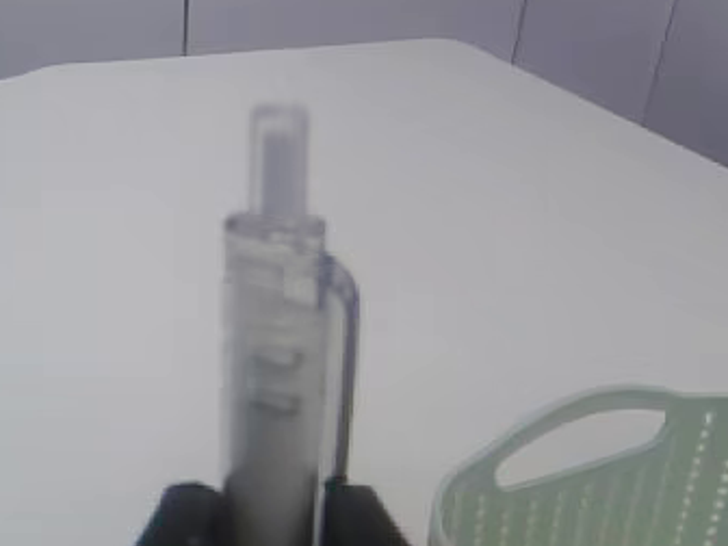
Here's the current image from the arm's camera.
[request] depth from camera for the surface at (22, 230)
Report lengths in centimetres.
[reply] Its depth is about 57.8 centimetres.
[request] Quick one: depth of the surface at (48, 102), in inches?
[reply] 29.8 inches or so.
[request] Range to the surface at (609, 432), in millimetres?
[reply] Depth: 482 millimetres.
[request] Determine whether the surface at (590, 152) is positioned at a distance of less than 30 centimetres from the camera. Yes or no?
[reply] no
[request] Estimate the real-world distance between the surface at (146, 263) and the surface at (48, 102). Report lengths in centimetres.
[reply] Looks like 25.3 centimetres.
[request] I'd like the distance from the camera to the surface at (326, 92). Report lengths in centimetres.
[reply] The camera is 85.7 centimetres from the surface at (326, 92).
